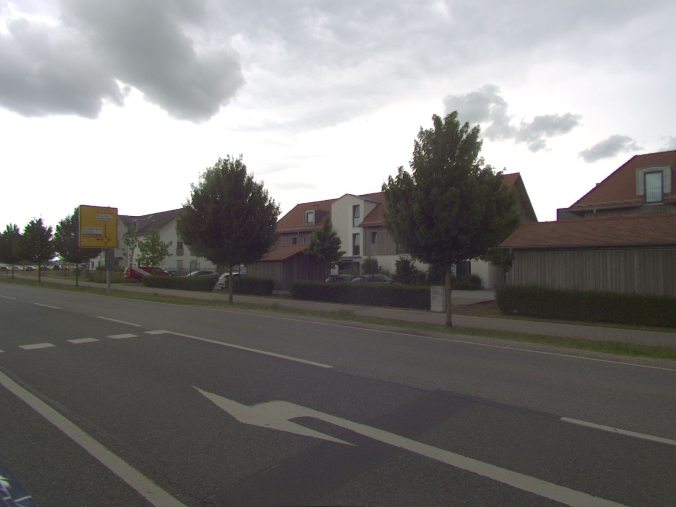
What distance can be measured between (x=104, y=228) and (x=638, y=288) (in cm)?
3047

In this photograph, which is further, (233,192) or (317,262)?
(317,262)

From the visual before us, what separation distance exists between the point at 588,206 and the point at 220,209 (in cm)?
2496

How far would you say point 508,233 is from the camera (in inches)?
514

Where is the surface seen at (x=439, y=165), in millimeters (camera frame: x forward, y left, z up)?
(13123, -3130, 2647)

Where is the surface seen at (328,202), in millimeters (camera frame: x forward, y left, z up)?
(52888, 1274, 6196)

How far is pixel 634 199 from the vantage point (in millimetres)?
28365

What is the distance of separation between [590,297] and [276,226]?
14.3m

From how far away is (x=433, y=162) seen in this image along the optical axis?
13.7 meters

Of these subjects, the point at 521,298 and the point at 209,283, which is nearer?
the point at 521,298

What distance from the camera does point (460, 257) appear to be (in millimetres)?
13247

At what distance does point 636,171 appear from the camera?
31218 millimetres

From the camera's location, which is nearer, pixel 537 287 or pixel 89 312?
pixel 89 312

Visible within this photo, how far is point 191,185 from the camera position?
65.7 ft

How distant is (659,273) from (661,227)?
2.26 m

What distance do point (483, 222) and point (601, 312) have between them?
749cm

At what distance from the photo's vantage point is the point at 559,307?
16.8 metres

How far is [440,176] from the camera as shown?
1235cm

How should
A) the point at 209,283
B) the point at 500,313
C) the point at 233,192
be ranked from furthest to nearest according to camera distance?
the point at 209,283, the point at 233,192, the point at 500,313

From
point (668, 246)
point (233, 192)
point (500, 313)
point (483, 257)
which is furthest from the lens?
point (233, 192)

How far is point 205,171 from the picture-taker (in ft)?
69.2

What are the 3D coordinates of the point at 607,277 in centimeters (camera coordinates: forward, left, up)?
(1667, -1040, -91)

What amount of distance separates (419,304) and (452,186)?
9283 millimetres
